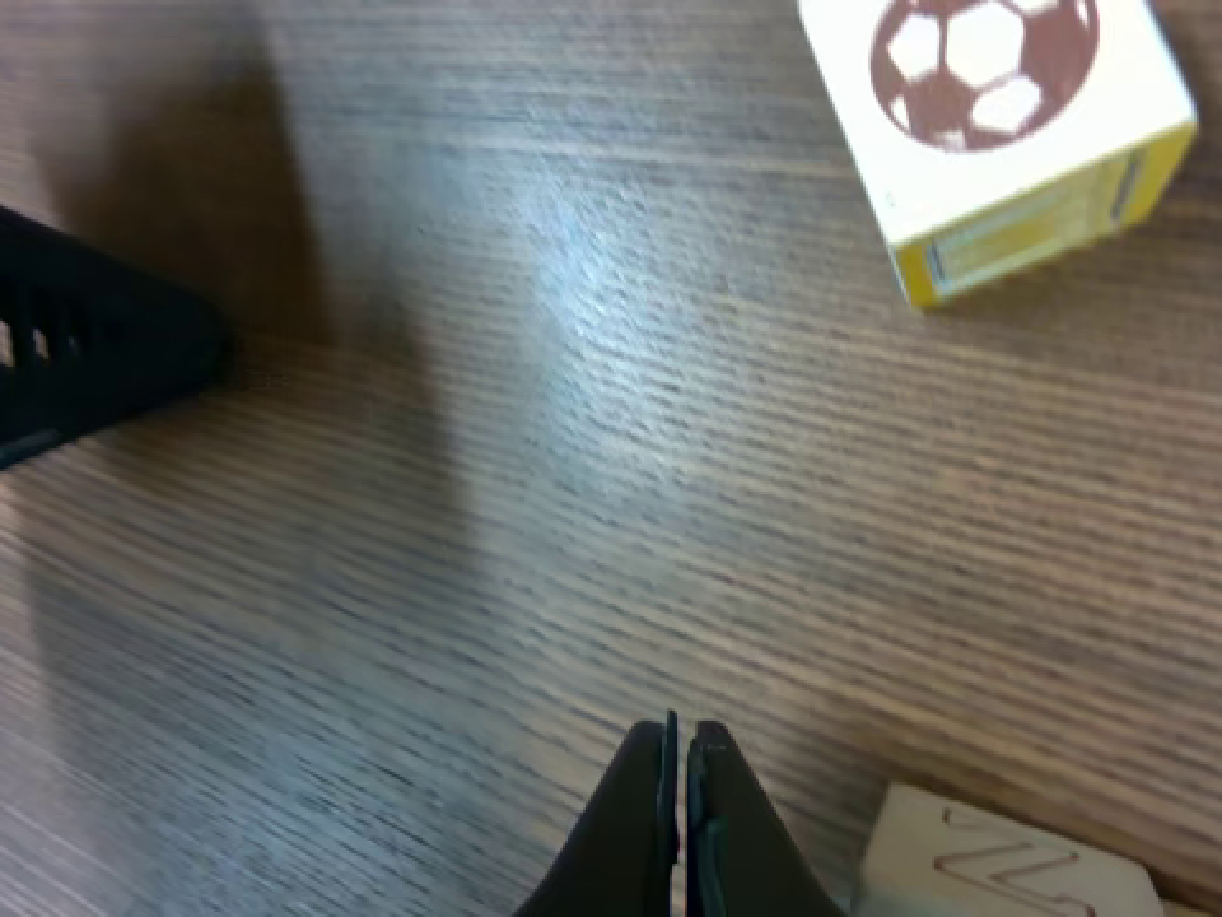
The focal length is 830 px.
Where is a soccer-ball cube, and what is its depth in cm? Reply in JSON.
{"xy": [978, 67], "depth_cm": 8.0}
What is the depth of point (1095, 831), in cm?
10.0
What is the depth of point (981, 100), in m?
0.080
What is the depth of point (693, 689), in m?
0.120
